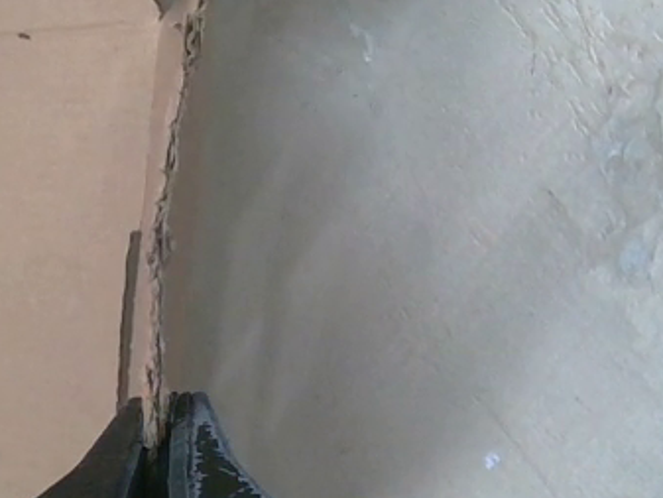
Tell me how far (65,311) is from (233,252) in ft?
0.21

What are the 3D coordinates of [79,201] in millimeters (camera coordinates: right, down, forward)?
(-89, -17, 290)

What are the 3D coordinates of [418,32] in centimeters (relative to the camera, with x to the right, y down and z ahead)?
(2.9, -7.7, 31.2)

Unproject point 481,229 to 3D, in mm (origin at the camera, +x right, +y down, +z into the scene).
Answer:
(50, -6, 300)

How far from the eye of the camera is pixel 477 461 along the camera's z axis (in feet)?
0.95

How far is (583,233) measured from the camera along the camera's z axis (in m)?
0.30

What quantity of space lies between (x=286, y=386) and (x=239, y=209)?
6.7 centimetres

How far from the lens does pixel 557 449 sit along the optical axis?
28.6cm

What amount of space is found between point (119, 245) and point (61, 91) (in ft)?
0.20

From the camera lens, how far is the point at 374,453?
0.29 metres

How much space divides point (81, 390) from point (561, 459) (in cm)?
16.1

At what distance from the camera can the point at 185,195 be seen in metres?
0.31

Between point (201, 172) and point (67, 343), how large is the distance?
0.264 feet

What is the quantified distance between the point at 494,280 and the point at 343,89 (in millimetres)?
87

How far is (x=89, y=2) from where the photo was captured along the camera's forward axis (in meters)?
0.29

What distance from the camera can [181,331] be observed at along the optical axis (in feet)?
1.00

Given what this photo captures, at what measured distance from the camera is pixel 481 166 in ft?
0.99

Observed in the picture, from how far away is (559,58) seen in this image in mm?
305
